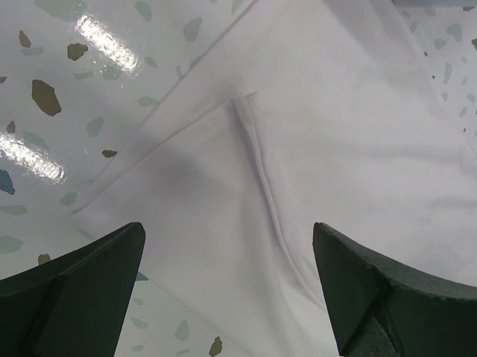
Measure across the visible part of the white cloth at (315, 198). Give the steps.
Actual size ≈ 29.6 cm
Edge pixels: (210, 321), (426, 70)
Size in pixels = sqrt((426 - 210)^2 + (321 - 70)^2) = 331 px
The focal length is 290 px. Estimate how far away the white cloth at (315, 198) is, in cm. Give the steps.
Depth = focal length * actual size / size in pixels = 290 * 29.6 / 331 = 25.9 cm
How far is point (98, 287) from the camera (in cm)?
9.9
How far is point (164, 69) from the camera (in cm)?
18.9
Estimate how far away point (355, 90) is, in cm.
24.3
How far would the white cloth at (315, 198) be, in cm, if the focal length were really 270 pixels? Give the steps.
Depth = focal length * actual size / size in pixels = 270 * 29.6 / 331 = 24.1 cm
